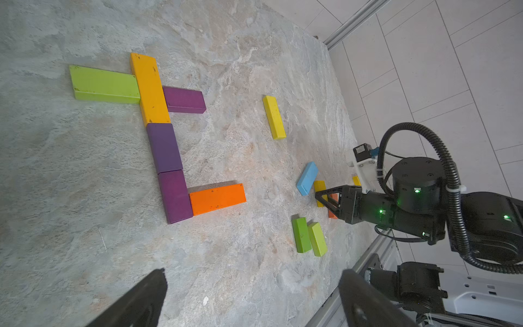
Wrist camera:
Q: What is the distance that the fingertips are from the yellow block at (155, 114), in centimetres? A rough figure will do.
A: 22 centimetres
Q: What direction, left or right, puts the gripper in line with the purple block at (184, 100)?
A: Left
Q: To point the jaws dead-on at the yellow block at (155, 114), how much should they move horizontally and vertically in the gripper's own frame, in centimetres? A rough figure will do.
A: Left: 12 centimetres, then up: 5 centimetres
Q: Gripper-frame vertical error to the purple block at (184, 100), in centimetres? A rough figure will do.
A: Up: 6 centimetres
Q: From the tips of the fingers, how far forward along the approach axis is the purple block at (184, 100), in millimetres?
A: 211 millimetres
